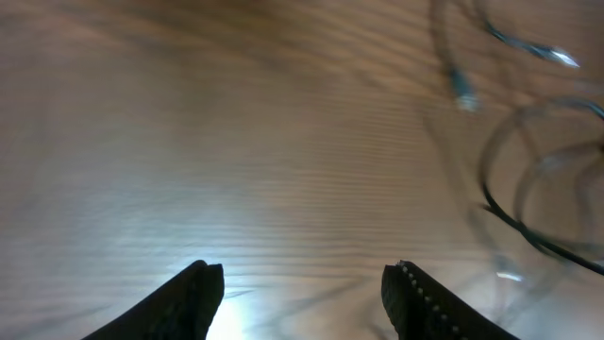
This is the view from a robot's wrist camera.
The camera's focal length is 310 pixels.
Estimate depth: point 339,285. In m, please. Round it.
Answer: 0.29
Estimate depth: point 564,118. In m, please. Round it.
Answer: 0.38
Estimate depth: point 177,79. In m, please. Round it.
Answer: 0.22
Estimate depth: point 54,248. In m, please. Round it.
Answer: 0.20
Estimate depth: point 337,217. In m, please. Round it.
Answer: 0.28
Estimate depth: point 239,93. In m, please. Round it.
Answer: 0.23
